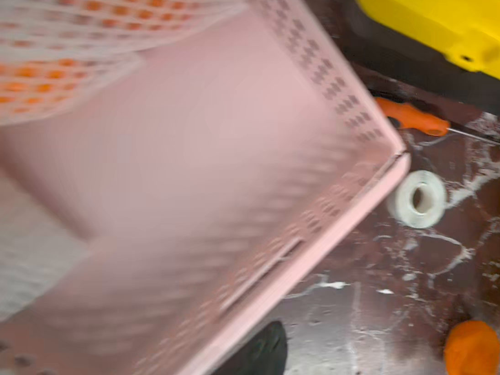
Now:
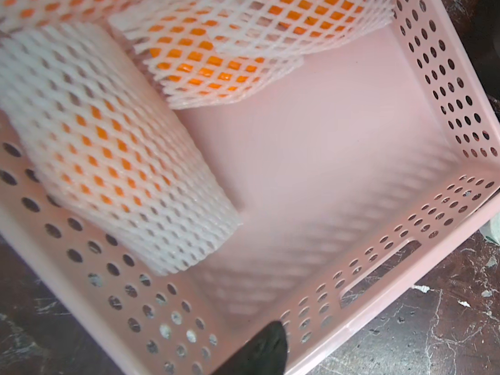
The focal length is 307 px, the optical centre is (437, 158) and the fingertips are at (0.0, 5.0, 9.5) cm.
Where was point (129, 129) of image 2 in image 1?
out of view
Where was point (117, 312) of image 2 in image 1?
out of view
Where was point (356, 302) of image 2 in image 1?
[228, 316]
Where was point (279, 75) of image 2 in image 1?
[110, 77]
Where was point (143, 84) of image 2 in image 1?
out of view
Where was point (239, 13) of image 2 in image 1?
[11, 8]
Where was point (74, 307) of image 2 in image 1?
out of view
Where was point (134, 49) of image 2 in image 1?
out of view
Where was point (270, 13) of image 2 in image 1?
[57, 4]
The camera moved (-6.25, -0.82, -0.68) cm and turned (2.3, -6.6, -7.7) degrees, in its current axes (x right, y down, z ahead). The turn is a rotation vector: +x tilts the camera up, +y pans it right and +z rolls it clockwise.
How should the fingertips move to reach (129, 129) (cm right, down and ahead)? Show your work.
Match in image 1: out of view, so can't triangulate
Estimated depth ≈ 16.7 cm
Right of the camera = (x - centre x) * depth / focal length = (129 - 437) * 16.7 / 307 = -16.8 cm
Down from the camera = (y - centre y) * depth / focal length = (129 - 158) * 16.7 / 307 = -1.6 cm
From the fingertips = (right, down, depth) - fingertips = (-16.8, -1.6, 16.7) - (0.0, 5.0, 9.5) = (-16.8, -6.6, 7.2) cm
Is that point where the fingertips would close? no
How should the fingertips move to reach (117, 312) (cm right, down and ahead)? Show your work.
Match in image 1: out of view, so can't triangulate
Estimated depth ≈ 15.9 cm
Right of the camera ≈ -16.7 cm
Down from the camera ≈ 7.5 cm
From the fingertips = (right, down, depth) - fingertips = (-16.7, 7.5, 15.9) - (0.0, 5.0, 9.5) = (-16.7, 2.5, 6.4) cm
Is that point where the fingertips would close? no
